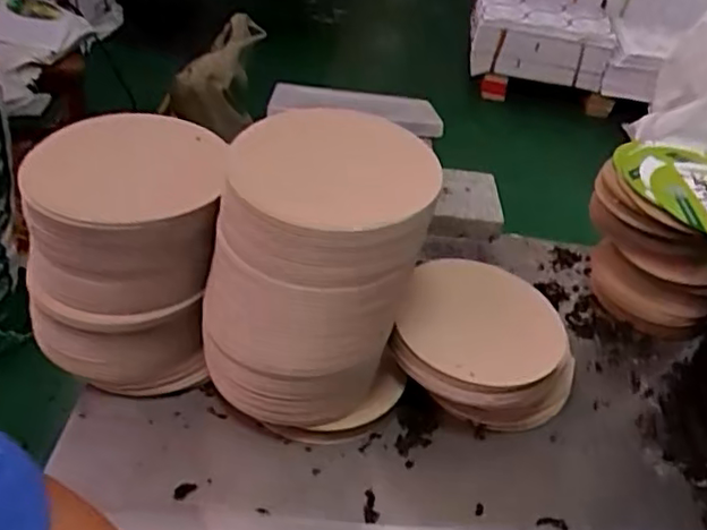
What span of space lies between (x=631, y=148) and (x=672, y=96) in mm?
1732

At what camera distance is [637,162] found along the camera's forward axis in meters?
0.77

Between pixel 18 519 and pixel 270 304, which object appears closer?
pixel 18 519

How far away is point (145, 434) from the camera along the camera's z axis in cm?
62.2

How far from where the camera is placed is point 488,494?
0.60 m

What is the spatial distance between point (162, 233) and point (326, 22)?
228.7 centimetres

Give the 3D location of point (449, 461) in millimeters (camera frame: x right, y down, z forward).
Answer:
(85, 175, 628)

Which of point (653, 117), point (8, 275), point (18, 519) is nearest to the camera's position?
point (18, 519)

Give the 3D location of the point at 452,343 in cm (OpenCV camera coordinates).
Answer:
(8.4, 6.6, 59.6)

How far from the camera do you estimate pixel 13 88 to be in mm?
1404

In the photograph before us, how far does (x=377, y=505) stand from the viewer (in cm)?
58.4

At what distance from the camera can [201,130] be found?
1.986 feet

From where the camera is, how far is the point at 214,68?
171.9cm

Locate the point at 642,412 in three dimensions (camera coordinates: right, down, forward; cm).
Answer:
(28.5, 14.6, 68.7)

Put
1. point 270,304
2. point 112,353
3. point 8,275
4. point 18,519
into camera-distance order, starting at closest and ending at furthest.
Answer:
point 18,519 → point 270,304 → point 112,353 → point 8,275

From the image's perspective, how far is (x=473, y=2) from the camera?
2333 mm

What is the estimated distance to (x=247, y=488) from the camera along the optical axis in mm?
584

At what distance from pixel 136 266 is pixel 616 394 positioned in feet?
1.54

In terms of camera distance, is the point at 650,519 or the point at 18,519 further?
the point at 650,519

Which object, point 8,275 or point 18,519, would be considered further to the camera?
point 8,275

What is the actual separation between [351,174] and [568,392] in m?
0.31

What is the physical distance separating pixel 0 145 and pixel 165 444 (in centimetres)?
81.0

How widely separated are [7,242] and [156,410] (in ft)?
3.02
